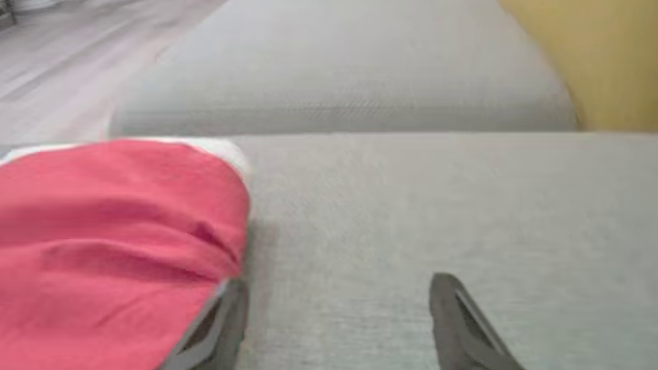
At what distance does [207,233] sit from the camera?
17.3 centimetres

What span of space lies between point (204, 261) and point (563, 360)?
13.8cm

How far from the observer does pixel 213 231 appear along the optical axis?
174 millimetres

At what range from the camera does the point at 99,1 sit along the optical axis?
304.6cm

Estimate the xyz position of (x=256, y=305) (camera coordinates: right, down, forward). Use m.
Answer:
(-0.031, 0.051, 0.186)

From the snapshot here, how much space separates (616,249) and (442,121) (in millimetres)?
301

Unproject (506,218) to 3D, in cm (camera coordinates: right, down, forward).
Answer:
(9.3, 1.8, 23.6)

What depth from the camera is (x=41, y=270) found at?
0.144 m

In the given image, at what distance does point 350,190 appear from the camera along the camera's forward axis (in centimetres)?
26.4

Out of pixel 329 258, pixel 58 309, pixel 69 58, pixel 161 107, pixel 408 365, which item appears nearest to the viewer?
pixel 58 309

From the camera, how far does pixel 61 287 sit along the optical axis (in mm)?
142

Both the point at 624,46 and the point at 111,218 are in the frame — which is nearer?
the point at 111,218

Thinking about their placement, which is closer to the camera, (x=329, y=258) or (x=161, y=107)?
(x=329, y=258)

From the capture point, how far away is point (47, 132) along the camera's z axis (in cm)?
136.4

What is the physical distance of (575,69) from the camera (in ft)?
1.859

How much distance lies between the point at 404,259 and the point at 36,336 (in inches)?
5.79

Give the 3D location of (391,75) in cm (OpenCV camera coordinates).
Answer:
(7.0, -12.0, 52.3)

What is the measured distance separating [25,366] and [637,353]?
0.207m

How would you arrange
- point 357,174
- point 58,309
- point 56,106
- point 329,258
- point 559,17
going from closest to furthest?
1. point 58,309
2. point 329,258
3. point 357,174
4. point 559,17
5. point 56,106

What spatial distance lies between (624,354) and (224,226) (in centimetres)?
16.3

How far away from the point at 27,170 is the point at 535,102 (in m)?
0.470

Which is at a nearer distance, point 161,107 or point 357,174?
point 357,174

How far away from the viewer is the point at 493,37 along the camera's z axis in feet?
2.012
